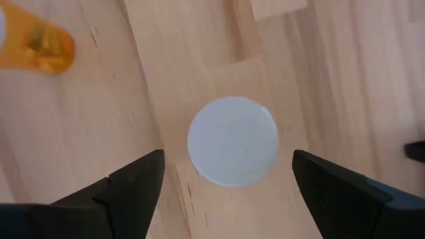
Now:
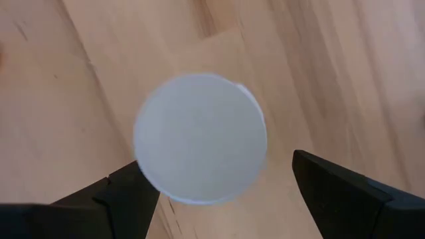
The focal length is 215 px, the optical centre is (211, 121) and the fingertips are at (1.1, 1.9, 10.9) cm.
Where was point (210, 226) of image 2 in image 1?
[218, 211]
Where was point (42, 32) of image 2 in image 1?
[109, 41]
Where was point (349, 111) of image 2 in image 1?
[342, 134]
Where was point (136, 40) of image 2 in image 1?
[181, 57]
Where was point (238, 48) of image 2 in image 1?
[260, 73]
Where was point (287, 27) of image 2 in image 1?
[301, 61]
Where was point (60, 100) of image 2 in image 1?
[114, 95]
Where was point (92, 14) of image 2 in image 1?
[150, 32]
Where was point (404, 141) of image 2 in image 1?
[384, 161]
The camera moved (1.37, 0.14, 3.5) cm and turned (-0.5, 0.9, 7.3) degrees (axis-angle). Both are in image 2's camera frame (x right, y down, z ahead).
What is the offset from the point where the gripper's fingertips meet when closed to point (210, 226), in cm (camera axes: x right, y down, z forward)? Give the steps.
Same point in image 1: (218, 211)
Lens distortion: small
With the camera's turn undone = (218, 211) rotated by (0.5, -0.9, -7.3) degrees = (226, 207)
Parallax in y = 207 − 226 = -19 px
Pixels from centre = 207 − 121 = 86 px
Depth = (focal length × move down − pixels from centre × move ahead) / parallax = (215 × 0.14 − 86 × 3.5) / (-19) = (30.1 − 301) / (-19) = -270.9 / (-19) = 14.3 cm
Right of the camera = (x − centre x) × depth / focal length = (210 − 211) × 14.3 / 215 = -0.1 cm
Down from the camera = (y − centre y) × depth / focal length = (226 − 121) × 14.3 / 215 = 7.0 cm
From the fingertips = (right, down, depth) − fingertips = (-0.1, 7.0, 14.3) − (1.1, 1.9, 10.9) = (-1.2, 5.1, 3.4) cm
Between the fingers? no
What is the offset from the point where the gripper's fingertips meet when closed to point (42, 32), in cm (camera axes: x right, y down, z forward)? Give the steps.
Same point in image 1: (109, 41)
Lens distortion: small
With the camera's turn undone = (109, 41) rotated by (0.5, -0.9, -7.3) degrees = (95, 52)
Parallax in x = 95 − 42 = 53 px
Pixels from centre = 95 − 211 = -116 px
Depth = (focal length × move right − pixels from centre × move ahead) / parallax = (215 × 1.37 − (-116) × 3.5) / 53 = (294.55 − (-406)) / 53 = 700.55 / 53 = 13.2 cm
Right of the camera = (x − centre x) × depth / focal length = (42 − 211) × 13.2 / 215 = -10.4 cm
Down from the camera = (y − centre y) × depth / focal length = (32 − 121) × 13.2 / 215 = -5.5 cm
From the fingertips = (right, down, depth) − fingertips = (-10.4, -5.5, 13.2) − (1.1, 1.9, 10.9) = (-11.5, -7.4, 2.3) cm
Between the fingers? no
